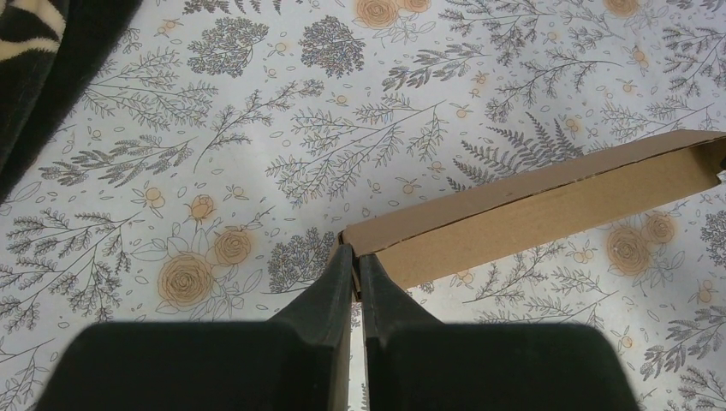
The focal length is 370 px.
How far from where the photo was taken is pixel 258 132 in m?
0.303

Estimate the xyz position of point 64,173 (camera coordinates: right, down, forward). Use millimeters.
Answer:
(-228, -27, 277)

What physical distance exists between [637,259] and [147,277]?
40.1cm

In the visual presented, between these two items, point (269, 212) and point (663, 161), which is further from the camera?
point (269, 212)

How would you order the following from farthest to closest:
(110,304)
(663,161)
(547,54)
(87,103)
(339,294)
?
(547,54)
(87,103)
(110,304)
(663,161)
(339,294)

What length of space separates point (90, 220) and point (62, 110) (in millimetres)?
92

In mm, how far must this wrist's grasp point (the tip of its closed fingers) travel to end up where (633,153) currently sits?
150

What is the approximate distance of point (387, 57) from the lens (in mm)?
333

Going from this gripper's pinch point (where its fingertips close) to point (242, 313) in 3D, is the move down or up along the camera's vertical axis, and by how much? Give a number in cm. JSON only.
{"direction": "down", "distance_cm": 5.8}

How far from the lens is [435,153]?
1.042ft

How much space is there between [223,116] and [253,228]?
0.319 feet

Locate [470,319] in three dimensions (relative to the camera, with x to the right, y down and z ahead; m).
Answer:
(0.083, 0.087, 0.289)

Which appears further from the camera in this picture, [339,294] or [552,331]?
[339,294]

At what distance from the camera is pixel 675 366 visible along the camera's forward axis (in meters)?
0.301

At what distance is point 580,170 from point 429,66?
0.200 metres

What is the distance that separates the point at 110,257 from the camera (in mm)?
268

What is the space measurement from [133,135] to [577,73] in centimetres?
40.3

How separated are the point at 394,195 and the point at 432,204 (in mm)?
139

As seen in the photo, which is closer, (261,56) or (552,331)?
(552,331)

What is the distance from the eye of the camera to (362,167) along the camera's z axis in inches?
12.07

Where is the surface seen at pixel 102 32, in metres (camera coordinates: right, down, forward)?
(-0.216, -0.145, 0.299)

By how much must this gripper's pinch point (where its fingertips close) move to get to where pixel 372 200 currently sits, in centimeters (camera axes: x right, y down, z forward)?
(0.9, -2.6, 15.2)

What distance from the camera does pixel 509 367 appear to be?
0.031 m

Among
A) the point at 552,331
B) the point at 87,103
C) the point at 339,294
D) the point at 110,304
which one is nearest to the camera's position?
the point at 552,331

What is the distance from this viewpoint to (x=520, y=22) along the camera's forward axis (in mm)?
360

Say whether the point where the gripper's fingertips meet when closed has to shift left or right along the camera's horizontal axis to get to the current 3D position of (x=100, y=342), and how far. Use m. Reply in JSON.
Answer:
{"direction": "left", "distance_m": 0.021}

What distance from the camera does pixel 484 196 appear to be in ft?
0.553
